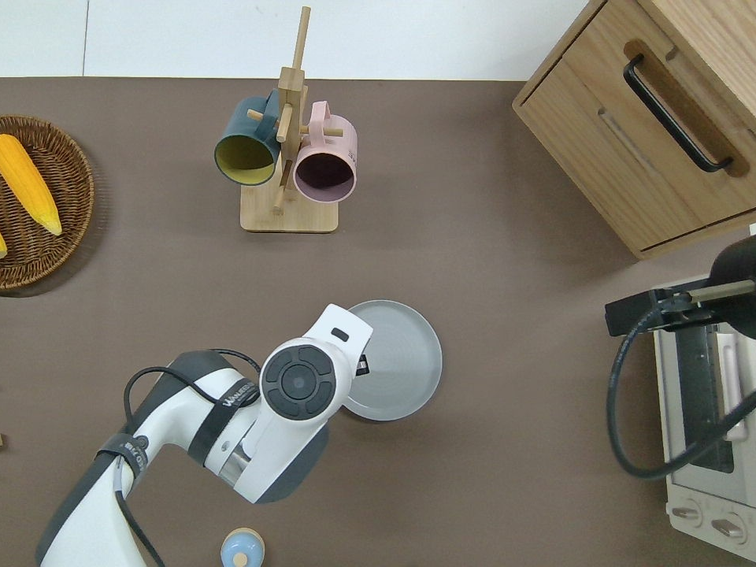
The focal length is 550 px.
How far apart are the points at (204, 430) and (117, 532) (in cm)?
13.2
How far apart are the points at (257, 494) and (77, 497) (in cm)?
16.7
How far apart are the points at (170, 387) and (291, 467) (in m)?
0.142
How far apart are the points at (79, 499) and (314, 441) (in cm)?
21.4
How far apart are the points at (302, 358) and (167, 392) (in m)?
0.140
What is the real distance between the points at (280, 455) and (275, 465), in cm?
1.1
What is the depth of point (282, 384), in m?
0.500
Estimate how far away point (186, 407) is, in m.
0.534
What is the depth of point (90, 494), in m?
0.443
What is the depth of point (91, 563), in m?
0.395
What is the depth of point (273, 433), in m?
0.510
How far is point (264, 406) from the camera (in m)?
0.511
